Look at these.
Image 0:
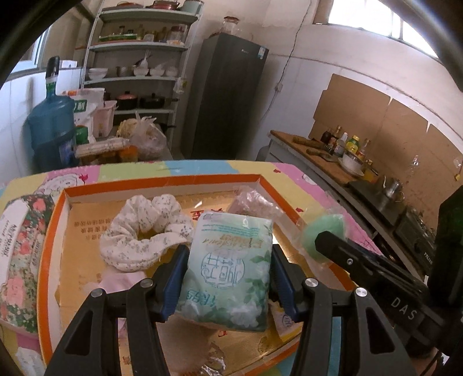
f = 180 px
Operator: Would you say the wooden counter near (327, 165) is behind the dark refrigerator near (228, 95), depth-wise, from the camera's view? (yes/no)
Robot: No
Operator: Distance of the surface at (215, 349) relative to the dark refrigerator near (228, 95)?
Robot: Around 1803 mm
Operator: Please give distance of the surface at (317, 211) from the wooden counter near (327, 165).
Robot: Around 639 mm
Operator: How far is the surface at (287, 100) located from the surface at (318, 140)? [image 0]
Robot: Around 549 mm
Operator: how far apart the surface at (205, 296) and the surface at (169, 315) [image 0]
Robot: Around 23 mm
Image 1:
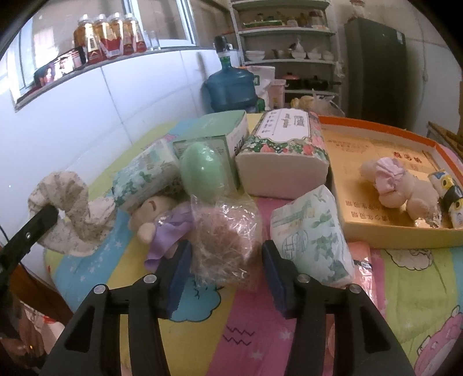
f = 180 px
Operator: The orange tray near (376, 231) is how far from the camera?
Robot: Around 98 mm
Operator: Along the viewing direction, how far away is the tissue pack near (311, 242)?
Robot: Around 101 mm
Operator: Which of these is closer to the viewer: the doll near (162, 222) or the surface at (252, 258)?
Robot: The surface at (252, 258)
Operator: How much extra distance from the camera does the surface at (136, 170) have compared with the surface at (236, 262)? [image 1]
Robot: Around 50 mm
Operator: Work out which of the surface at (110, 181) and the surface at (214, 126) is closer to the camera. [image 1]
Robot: The surface at (214, 126)
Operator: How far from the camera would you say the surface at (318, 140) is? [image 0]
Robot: Around 1274 mm
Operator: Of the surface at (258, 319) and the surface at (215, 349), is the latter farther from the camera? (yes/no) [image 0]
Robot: Yes
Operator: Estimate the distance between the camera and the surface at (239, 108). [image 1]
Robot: Around 842 mm
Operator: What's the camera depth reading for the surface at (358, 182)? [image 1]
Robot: Around 167 mm
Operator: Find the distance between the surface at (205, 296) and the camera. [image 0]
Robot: Around 85 mm
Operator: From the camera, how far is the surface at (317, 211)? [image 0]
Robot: Around 306 mm
